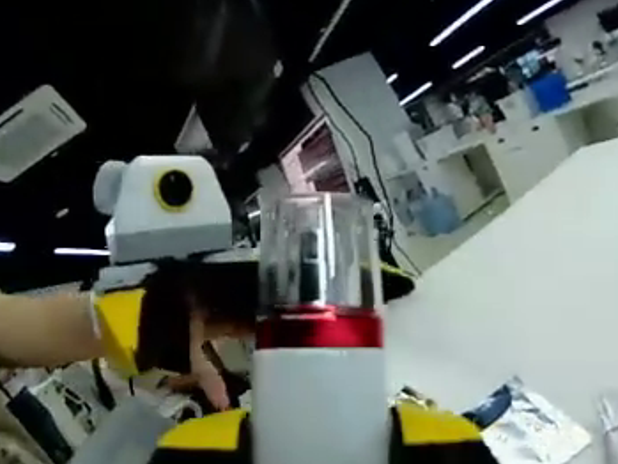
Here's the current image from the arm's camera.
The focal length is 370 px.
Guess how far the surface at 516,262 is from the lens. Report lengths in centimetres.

approx. 52.5 cm

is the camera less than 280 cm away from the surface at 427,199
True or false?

false

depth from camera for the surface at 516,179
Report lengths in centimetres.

approx. 269.5 cm

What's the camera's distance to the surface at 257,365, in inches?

approx. 3.8 in

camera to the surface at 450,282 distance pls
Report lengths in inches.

approx. 24.0 in

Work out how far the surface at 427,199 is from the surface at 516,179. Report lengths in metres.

approx. 1.078 m

